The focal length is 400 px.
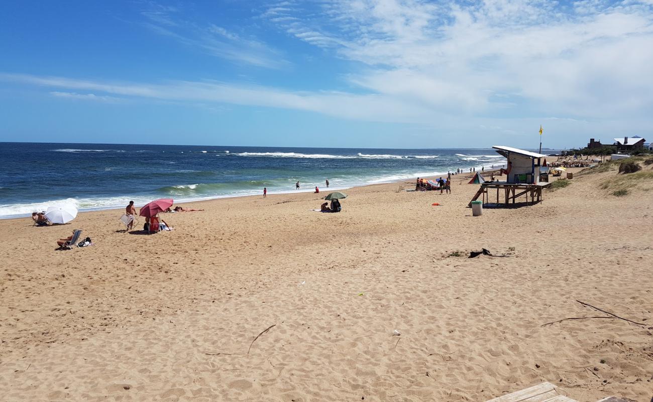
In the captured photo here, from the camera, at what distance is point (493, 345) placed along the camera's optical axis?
5301mm

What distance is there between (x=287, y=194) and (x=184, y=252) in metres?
20.2

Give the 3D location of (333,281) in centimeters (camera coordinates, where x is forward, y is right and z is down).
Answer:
(862, 15, 173)

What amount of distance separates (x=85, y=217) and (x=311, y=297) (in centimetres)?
1712

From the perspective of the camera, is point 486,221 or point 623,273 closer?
point 623,273

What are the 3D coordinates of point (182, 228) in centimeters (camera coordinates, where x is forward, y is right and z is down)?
(1510, -540, 105)

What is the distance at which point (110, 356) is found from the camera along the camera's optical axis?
5.85m

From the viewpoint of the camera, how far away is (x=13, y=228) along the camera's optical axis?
17.4m

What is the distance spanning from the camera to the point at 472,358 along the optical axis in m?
5.06

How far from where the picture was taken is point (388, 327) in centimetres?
615

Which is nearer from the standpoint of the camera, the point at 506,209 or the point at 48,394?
the point at 48,394

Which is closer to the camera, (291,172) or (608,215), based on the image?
(608,215)

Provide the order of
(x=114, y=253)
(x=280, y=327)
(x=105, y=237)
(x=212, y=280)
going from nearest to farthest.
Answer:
1. (x=280, y=327)
2. (x=212, y=280)
3. (x=114, y=253)
4. (x=105, y=237)

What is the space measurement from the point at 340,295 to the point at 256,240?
6.28 meters

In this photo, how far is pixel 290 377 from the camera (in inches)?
197

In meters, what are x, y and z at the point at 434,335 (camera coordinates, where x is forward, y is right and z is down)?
(5.77, 1.55, 1.92)

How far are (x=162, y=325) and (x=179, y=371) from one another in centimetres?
184

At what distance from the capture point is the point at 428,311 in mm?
6594

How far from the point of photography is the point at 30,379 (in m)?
5.32

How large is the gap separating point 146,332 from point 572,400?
6.01 meters

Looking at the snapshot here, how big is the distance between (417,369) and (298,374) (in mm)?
1481

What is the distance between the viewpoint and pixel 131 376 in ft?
17.1

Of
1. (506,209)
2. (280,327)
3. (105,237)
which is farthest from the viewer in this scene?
(506,209)
